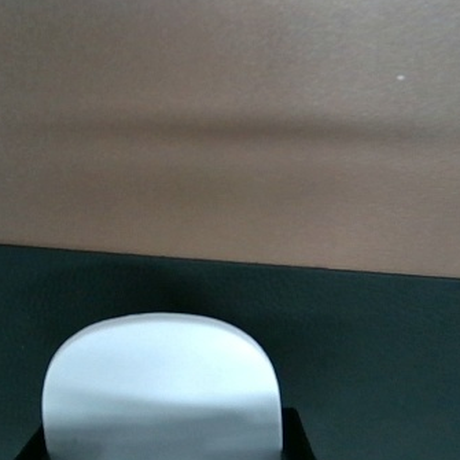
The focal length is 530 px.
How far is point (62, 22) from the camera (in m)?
0.12
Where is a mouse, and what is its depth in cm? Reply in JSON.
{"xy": [162, 411], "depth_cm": 12.7}
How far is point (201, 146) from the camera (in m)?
0.14
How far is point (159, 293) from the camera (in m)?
0.16
